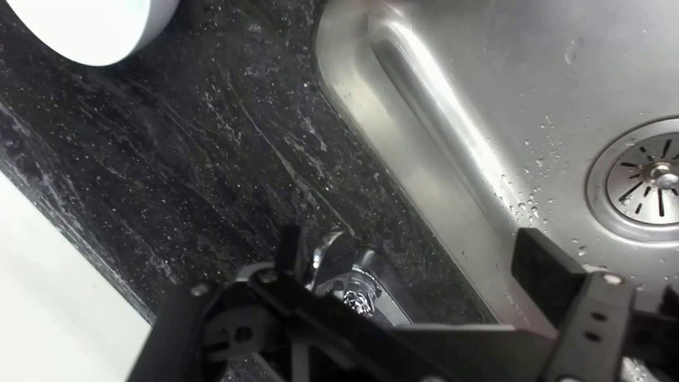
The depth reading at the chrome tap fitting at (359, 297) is 25.4cm.
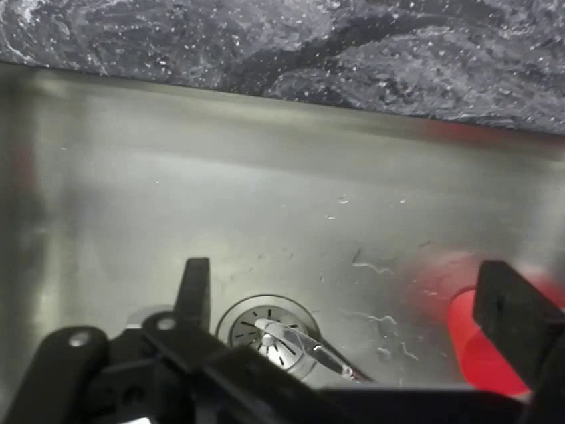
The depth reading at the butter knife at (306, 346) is 53.7cm.
